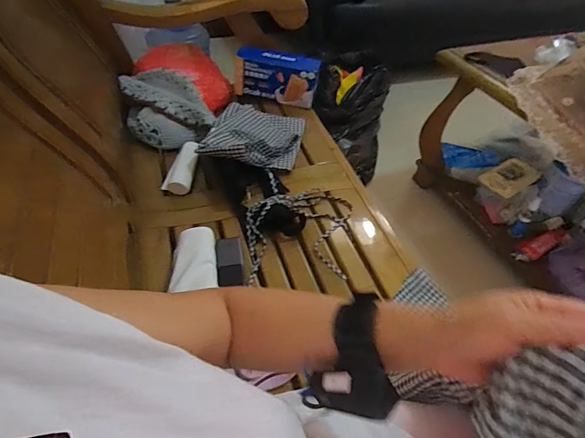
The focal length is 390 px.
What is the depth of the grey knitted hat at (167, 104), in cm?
109.1
